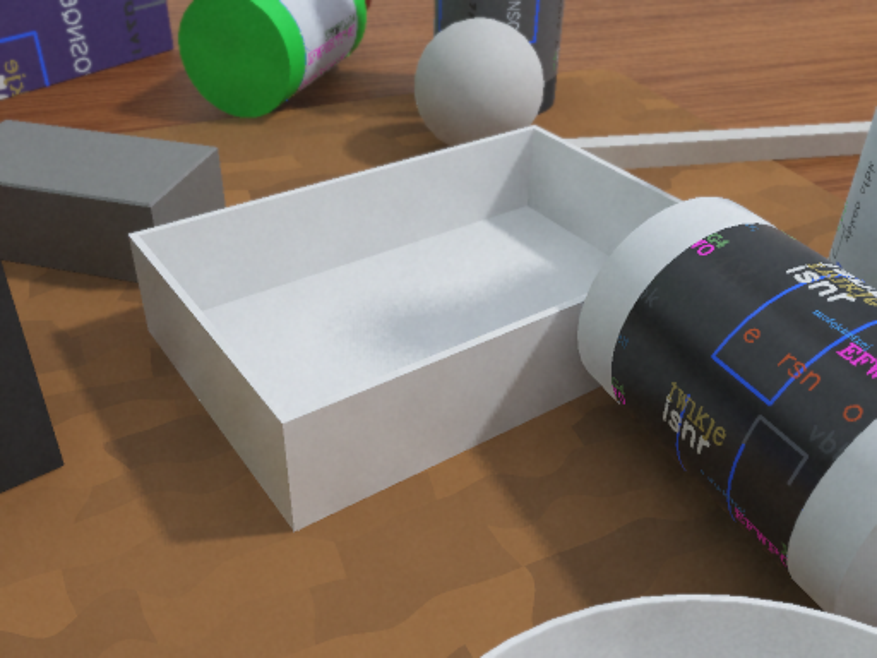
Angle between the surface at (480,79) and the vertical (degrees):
26°
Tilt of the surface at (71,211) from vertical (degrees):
0°
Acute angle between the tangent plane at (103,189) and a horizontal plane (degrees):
2°
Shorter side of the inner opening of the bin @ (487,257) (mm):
91 millimeters
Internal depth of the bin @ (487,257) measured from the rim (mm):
31 millimeters
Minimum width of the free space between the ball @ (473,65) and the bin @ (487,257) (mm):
31 millimeters
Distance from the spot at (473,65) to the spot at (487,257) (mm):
86 millimeters
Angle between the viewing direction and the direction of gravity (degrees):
55°
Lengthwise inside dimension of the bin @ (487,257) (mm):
144 millimeters
